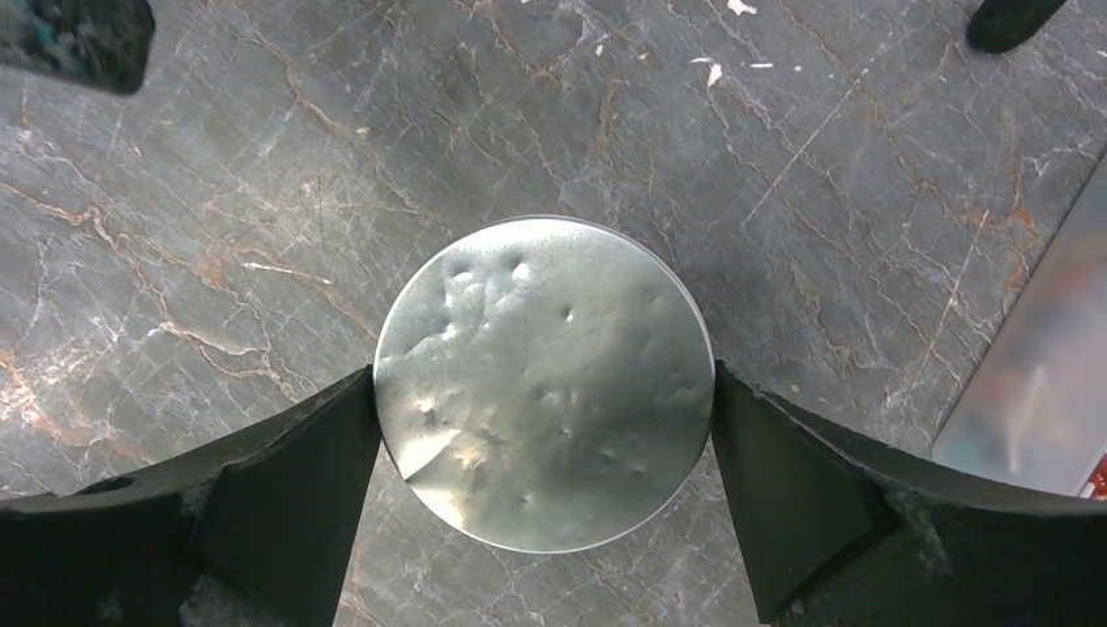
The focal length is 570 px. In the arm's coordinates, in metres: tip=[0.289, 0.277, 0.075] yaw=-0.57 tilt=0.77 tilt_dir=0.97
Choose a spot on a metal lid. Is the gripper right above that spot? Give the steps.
Metal lid: at (543, 371)
Where the gripper would land: (544, 378)
Gap right in the image ≈ -0.002 m
Gap up in the image ≈ 0.006 m
Image right, in the arm's axes = (cos(yaw), sin(yaw)) = (cos(-0.57), sin(-0.57)) = (0.842, -0.540)
Image up, in the arm's axes = (-sin(yaw), cos(yaw)) = (0.540, 0.842)
Move = gap right * image right + gap up * image up = -0.002 * (0.842, -0.540) + 0.006 * (0.540, 0.842) = (0.002, 0.006) m
Goal = tip + move = (0.289, 0.277) + (0.002, 0.006) = (0.291, 0.283) m
Length of the move = sqrt(0.002^2 + 0.006^2) = 0.006 m
Lined up (within 0.02 m)? 0.006 < 0.02, so yes
